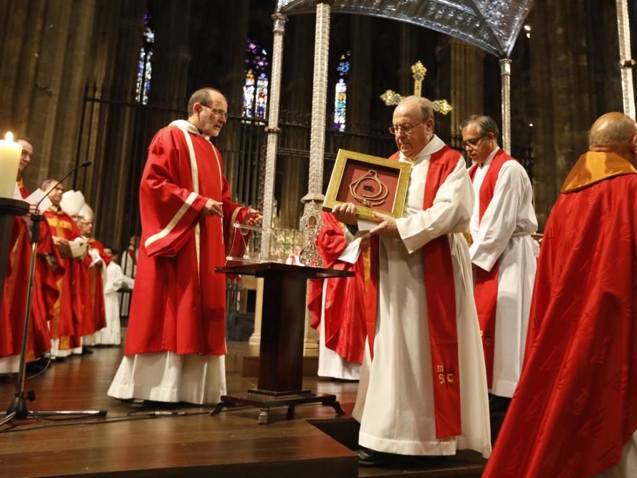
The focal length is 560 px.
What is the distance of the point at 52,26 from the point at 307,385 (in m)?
7.13

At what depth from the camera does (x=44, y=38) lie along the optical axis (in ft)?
27.1

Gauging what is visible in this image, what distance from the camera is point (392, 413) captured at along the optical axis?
2.42 meters

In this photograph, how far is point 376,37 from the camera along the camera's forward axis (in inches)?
875

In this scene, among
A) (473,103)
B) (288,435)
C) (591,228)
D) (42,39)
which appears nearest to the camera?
(591,228)

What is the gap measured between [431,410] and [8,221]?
6.12 ft

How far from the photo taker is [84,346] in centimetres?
770

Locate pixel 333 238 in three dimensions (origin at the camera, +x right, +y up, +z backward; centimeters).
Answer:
(13, 1, -487)

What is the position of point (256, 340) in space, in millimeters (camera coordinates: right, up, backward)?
(-672, -1099, -6028)

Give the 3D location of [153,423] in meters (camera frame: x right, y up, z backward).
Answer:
(-0.82, -0.92, -2.79)

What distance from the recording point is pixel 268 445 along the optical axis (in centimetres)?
239

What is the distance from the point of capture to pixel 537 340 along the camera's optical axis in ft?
6.80

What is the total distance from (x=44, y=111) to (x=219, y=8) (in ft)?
50.5

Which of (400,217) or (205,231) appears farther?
(205,231)

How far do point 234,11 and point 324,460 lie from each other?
19.5m

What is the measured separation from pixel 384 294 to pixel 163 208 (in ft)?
4.82

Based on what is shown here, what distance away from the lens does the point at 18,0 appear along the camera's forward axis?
7.90 m

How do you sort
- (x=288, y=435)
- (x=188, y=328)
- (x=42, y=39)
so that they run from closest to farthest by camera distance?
(x=288, y=435) < (x=188, y=328) < (x=42, y=39)

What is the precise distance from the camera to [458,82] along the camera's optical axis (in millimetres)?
12137

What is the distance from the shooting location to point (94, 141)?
1217 cm

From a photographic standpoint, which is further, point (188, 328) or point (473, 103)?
point (473, 103)

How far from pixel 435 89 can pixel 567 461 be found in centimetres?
1856

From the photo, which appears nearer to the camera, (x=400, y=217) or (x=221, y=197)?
(x=400, y=217)
